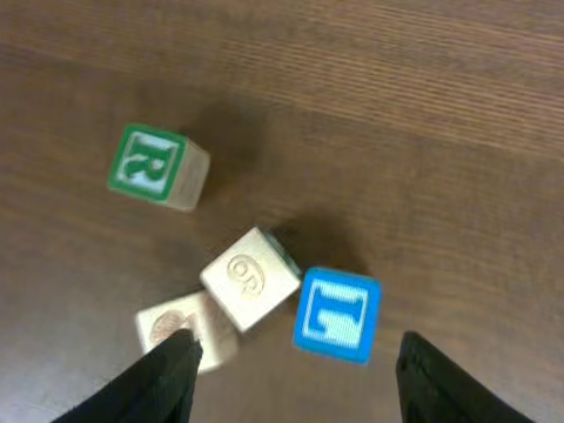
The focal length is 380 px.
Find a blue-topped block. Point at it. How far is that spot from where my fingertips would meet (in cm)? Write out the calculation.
Where the fingertips would meet: at (294, 350), depth ≈ 9.5 cm
Blue-topped block: at (341, 295), depth ≈ 14.7 cm
Forward = object depth − fingertip depth = 14.7 − 9.5 = 5.2 cm
Right of the fingertips ≈ 1.8 cm
Down from the fingertips ≈ -0.2 cm
Total distance = √(forward² + right² + down²) = √(5.2² + 1.8² + (-0.2)²) = 5.5 cm
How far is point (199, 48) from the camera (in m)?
0.202
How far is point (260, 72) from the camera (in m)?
0.196
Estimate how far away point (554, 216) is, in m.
0.171
